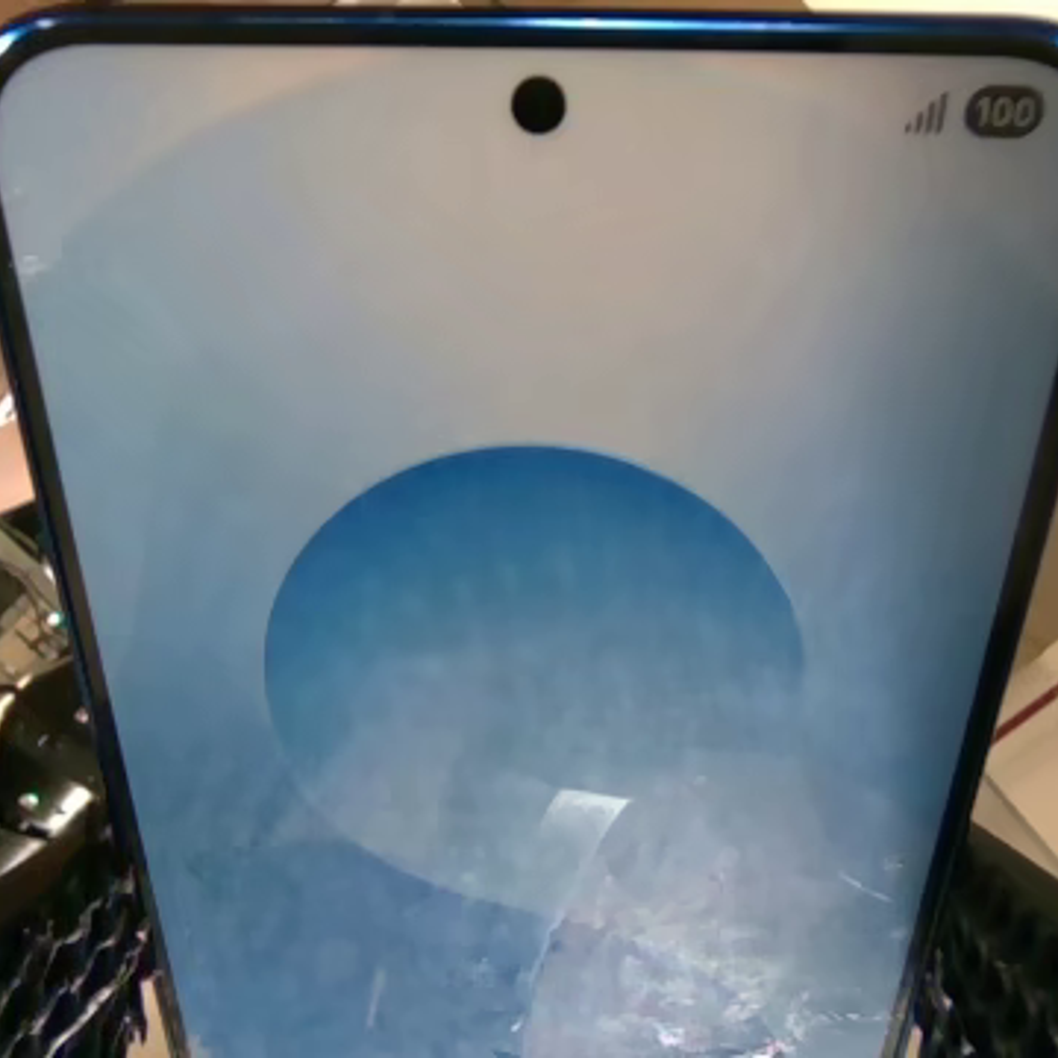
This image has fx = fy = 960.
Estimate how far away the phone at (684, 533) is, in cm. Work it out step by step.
Actual span ≈ 8.8 cm
Opposite edges: (51, 533), (1044, 533)
Span in pixels = 1044 − 51 = 993 px
Depth = focal length × actual span / span in pixels = 960 × 8.8 / 993 = 8.5 cm
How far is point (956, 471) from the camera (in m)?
0.081
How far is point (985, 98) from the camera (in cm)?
6.9
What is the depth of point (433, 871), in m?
0.100
